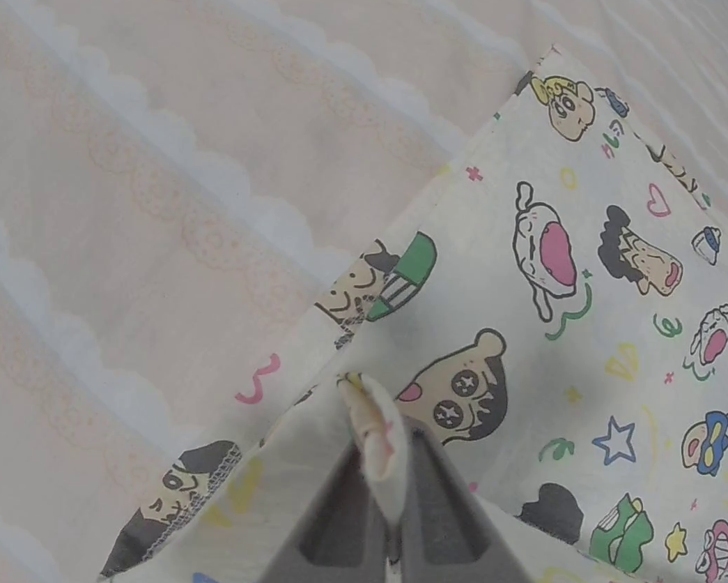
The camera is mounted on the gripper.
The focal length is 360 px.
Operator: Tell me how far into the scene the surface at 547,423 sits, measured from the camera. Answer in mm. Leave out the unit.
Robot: 131
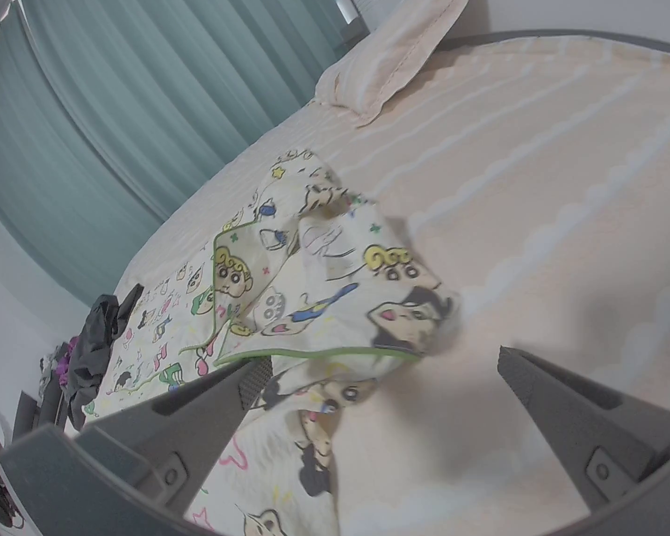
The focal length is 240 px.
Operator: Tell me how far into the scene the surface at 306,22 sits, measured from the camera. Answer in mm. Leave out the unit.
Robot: 1002
